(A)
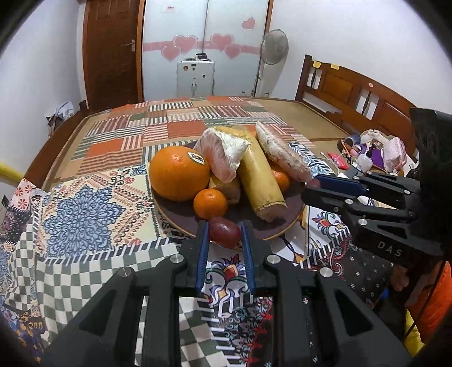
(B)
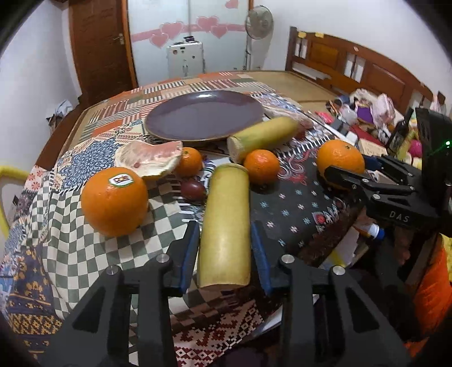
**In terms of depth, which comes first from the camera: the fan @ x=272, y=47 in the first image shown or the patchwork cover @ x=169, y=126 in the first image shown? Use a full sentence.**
Of the fan @ x=272, y=47 in the first image shown and the patchwork cover @ x=169, y=126 in the first image shown, nearest the camera position is the patchwork cover.

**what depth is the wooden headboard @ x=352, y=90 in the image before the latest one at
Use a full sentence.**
The wooden headboard @ x=352, y=90 in the image before the latest one is at a depth of 36.6 inches.

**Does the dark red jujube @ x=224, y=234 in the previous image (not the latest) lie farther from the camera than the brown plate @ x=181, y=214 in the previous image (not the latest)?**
nope

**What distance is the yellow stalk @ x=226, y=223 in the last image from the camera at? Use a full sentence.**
The yellow stalk @ x=226, y=223 in the last image has a depth from the camera of 4.3 inches.

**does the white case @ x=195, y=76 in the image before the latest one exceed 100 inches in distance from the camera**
nope

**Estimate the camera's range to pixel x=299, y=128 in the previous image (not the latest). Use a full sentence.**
The distance between the lens and pixel x=299, y=128 in the previous image (not the latest) is 37.0 inches.

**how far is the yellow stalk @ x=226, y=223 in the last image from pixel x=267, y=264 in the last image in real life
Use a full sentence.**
The 3D distance between pixel x=267, y=264 in the last image and the yellow stalk @ x=226, y=223 in the last image comes to 1.6 inches.

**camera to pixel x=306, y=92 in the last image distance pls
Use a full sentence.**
Pixel x=306, y=92 in the last image lies at roughly 39.1 inches from the camera.

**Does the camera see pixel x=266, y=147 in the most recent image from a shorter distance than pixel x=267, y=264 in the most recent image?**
nope

